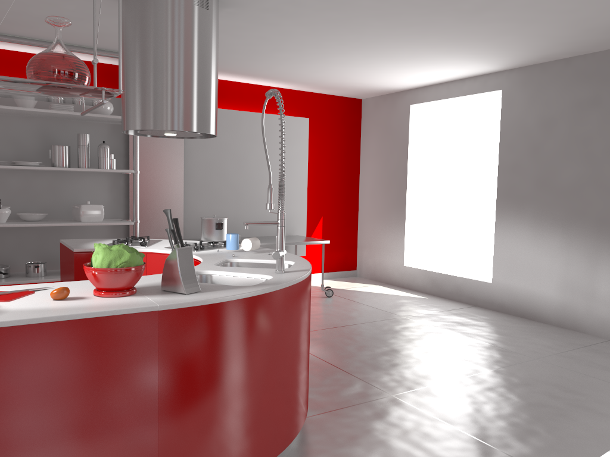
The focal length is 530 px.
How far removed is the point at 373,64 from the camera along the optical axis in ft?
18.1

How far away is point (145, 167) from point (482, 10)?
3.68 metres

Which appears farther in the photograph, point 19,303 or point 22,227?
point 22,227

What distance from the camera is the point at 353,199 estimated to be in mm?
7725

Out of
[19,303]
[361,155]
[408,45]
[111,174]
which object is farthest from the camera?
[361,155]

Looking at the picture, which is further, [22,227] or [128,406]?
[22,227]

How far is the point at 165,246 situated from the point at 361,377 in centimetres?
163

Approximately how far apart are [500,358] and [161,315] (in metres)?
3.15

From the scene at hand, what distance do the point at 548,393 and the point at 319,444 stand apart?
1.70 m

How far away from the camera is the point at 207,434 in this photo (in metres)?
2.04

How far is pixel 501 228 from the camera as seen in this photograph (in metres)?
5.70

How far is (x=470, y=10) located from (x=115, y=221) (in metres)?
3.69

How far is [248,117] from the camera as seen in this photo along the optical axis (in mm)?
6391

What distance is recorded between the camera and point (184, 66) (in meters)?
3.36

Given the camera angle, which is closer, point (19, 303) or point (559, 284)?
point (19, 303)

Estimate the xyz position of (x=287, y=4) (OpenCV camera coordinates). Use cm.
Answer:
(-12, -159, 375)

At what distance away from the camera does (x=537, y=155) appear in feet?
17.5

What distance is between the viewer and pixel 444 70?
18.7ft

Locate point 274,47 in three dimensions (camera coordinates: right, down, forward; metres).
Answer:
(-0.29, -1.69, 4.94)

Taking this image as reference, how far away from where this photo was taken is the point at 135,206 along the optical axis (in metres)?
5.42

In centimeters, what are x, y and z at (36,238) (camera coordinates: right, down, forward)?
(-268, 10, 526)

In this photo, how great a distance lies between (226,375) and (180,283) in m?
0.41

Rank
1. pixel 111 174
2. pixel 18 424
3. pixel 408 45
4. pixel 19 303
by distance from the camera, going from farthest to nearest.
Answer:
pixel 111 174
pixel 408 45
pixel 19 303
pixel 18 424
